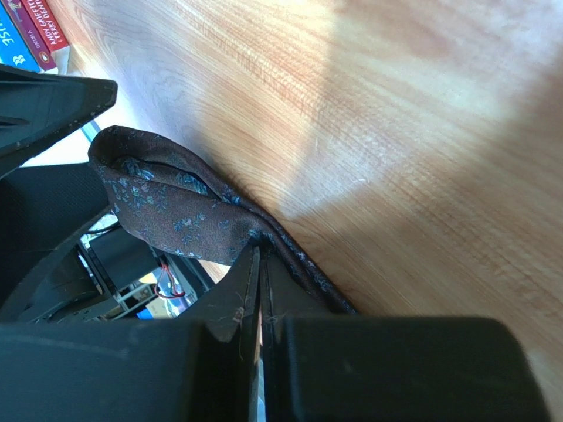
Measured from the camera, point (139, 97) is 21 cm away.
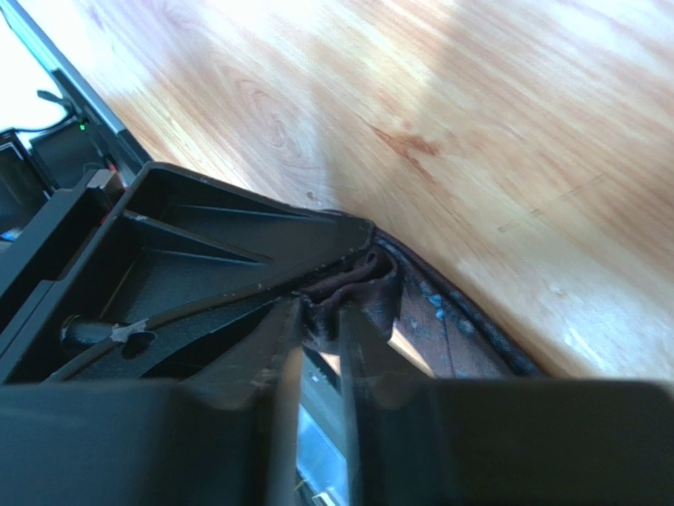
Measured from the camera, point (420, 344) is 17 cm away.
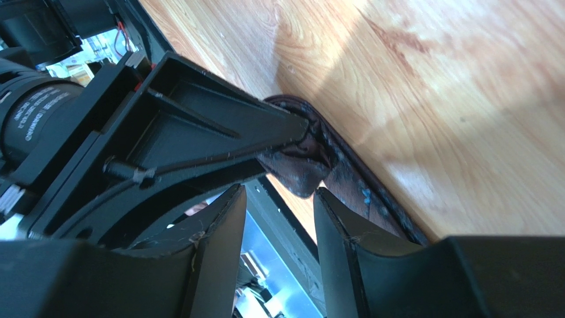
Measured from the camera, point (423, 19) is 8 cm away.
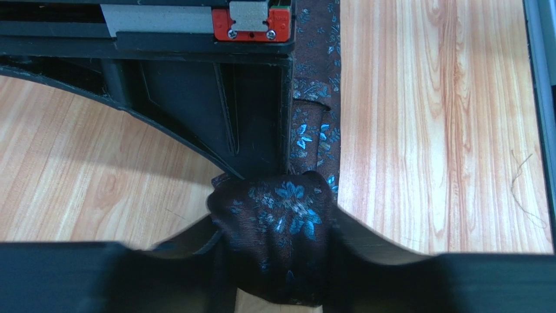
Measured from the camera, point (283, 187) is 10 cm away.
